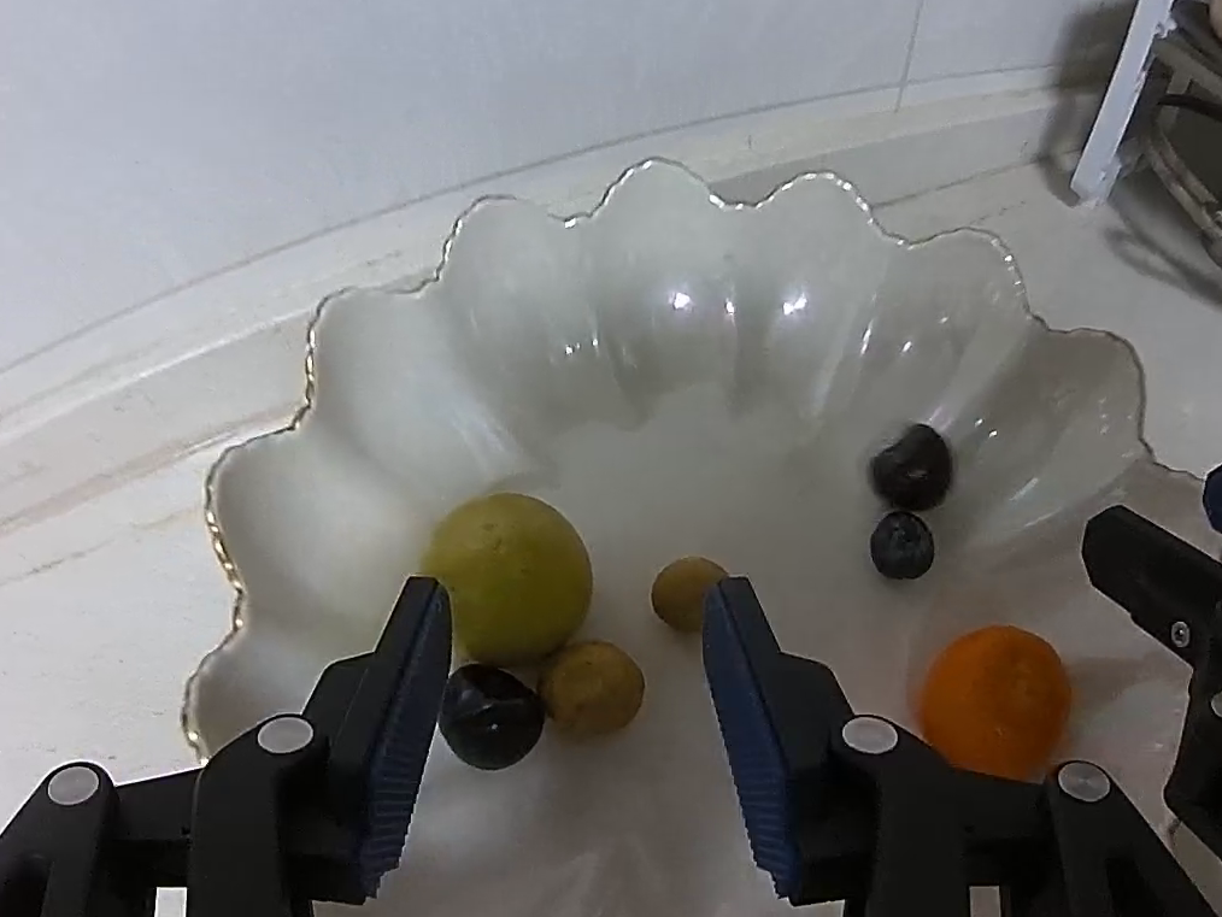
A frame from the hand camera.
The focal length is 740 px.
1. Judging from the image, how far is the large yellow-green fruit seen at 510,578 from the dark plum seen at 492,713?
3.5 cm
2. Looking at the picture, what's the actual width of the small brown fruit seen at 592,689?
2.6 cm
